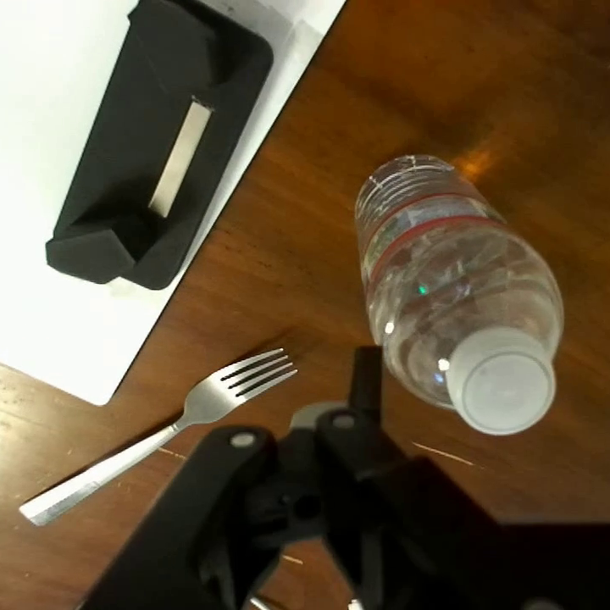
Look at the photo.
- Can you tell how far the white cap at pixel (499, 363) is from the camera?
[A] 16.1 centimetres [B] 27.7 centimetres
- A
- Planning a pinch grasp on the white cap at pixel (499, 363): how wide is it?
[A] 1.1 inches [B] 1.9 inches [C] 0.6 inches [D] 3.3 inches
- A
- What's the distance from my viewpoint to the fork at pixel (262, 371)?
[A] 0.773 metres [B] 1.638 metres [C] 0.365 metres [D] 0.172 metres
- C
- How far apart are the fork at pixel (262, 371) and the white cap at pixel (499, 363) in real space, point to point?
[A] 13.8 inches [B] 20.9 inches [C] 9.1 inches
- C
